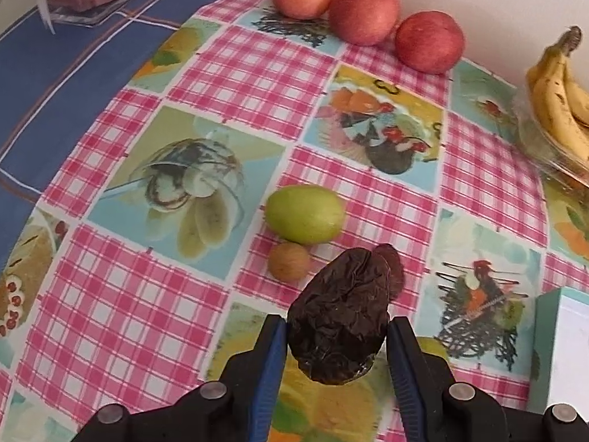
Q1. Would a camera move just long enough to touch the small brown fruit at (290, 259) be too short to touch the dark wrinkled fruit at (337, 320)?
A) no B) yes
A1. A

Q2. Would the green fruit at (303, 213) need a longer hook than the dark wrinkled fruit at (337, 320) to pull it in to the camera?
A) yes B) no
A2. A

